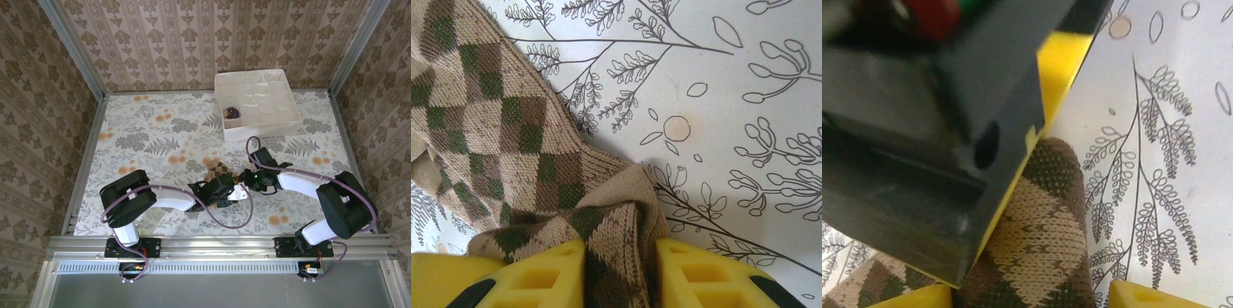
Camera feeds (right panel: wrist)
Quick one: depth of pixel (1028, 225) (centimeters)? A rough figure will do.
9

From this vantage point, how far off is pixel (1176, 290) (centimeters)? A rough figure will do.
10

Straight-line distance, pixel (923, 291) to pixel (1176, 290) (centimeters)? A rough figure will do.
7

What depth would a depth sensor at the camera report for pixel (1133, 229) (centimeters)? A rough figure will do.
11

